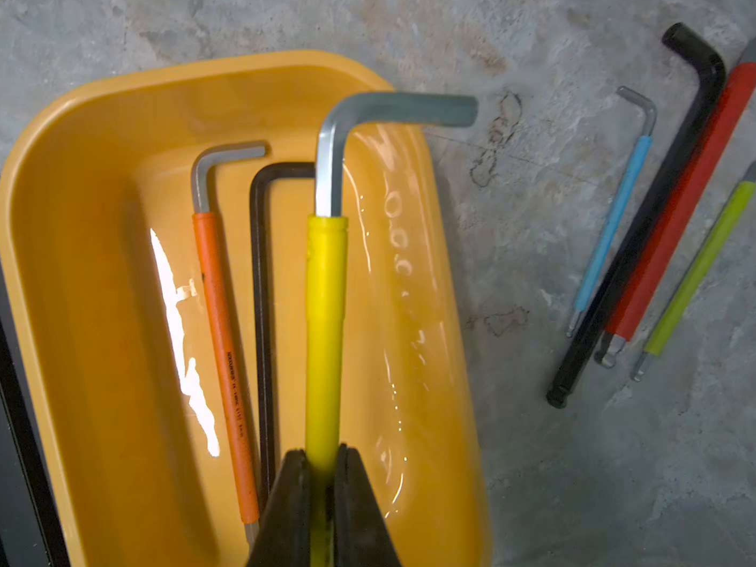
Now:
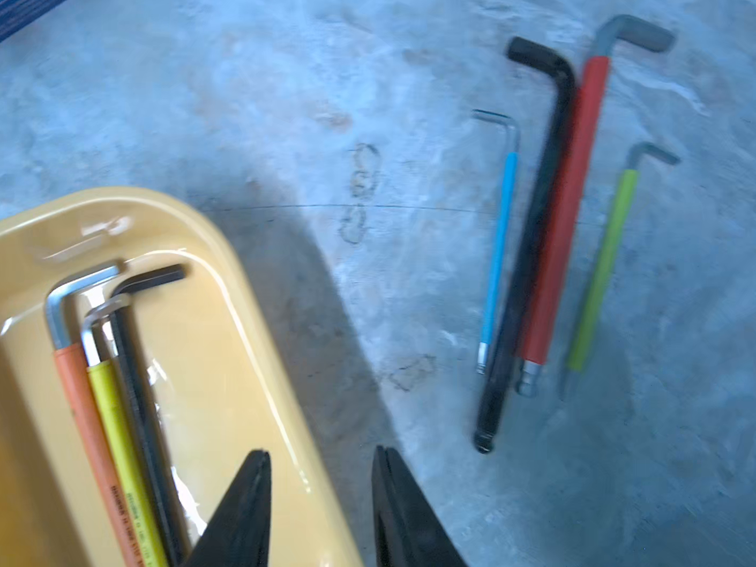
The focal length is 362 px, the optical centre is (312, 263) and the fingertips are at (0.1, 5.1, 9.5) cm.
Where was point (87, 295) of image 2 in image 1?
[227, 170]
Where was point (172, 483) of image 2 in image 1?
[274, 365]
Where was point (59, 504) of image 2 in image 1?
[171, 359]
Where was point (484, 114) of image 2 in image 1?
[629, 93]
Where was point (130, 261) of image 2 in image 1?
[275, 146]
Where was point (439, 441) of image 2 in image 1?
[515, 388]
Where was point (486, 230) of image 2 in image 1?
[602, 205]
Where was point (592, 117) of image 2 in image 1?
[732, 122]
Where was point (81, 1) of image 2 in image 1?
out of view
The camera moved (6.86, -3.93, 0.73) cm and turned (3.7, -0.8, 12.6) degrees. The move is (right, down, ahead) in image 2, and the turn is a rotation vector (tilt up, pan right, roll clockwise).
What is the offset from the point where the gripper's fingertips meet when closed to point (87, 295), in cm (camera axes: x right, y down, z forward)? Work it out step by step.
Match in image 1: (227, 170)
Lens distortion: small
With the camera's turn undone = (227, 170) rotated by (-3.7, 0.8, -12.6) degrees = (218, 214)
Disparity in x = 218 - 87 = 131 px
Pixels from centre = 218 - 312 = -94 px
Depth = (focal length * move right - pixels from centre * move ahead) / disparity = (362 * 6.86 - (-94) * 0.73) / 131 = (2483.32 - (-68.62)) / 131 = 2551.94 / 131 = 19.5 cm
Right of the camera = (x - centre x) * depth / focal length = (87 - 312) * 19.5 / 362 = -12.1 cm
Down from the camera = (y - centre y) * depth / focal length = (295 - 263) * 19.5 / 362 = 1.7 cm
Offset = (right, down, depth) - fingertips = (-12.1, 1.7, 19.5) - (0.1, 5.1, 9.5) = (-12.2, -3.4, 10.0) cm
Between the fingers? no
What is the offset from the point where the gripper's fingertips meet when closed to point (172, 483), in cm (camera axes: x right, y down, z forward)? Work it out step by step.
Match in image 1: (274, 365)
Lens distortion: small
With the camera's turn undone = (274, 365) rotated by (-3.7, 0.8, -12.6) degrees = (305, 396)
Disparity in x = 305 - 172 = 133 px
Pixels from centre = 305 - 312 = -7 px
Depth = (focal length * move right - pixels from centre * move ahead) / disparity = (362 * 6.86 - (-7) * 0.73) / 133 = (2483.32 - (-5.11)) / 133 = 2488.43 / 133 = 18.7 cm
Right of the camera ≈ -7.3 cm
Down from the camera ≈ 10.6 cm
Offset = (right, down, depth) - fingertips = (-7.3, 10.6, 18.7) - (0.1, 5.1, 9.5) = (-7.4, 5.5, 9.2) cm
Between the fingers? no
